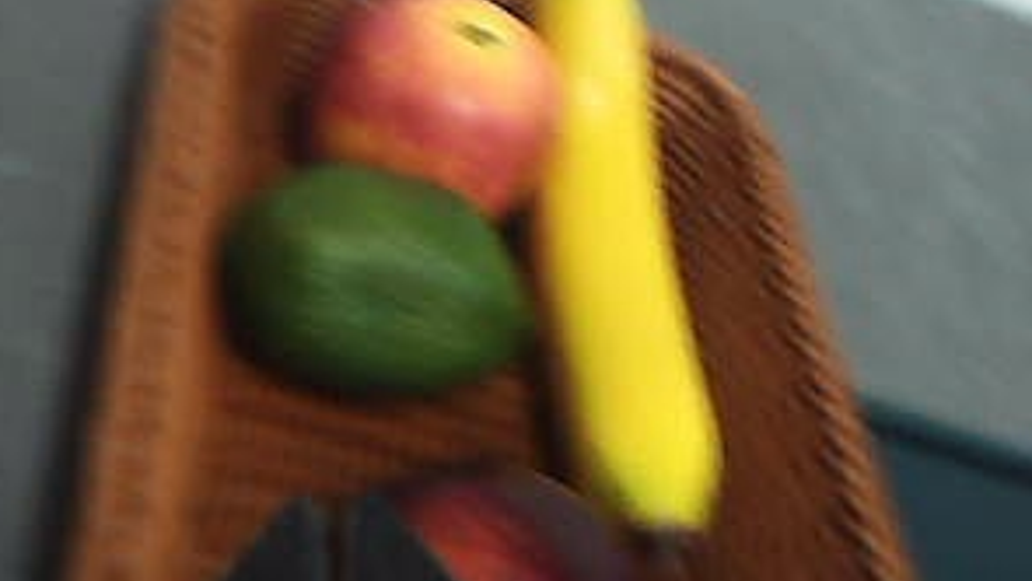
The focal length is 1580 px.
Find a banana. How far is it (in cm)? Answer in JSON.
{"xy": [624, 239], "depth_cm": 43.4}
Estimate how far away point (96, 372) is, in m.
0.397
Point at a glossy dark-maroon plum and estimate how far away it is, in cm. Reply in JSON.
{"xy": [522, 568], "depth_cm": 31.7}
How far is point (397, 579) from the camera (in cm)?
10.5
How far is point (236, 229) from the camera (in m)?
0.395
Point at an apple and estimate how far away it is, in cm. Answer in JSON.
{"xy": [435, 96], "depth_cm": 42.0}
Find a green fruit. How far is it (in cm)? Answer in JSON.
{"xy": [379, 285], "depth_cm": 37.9}
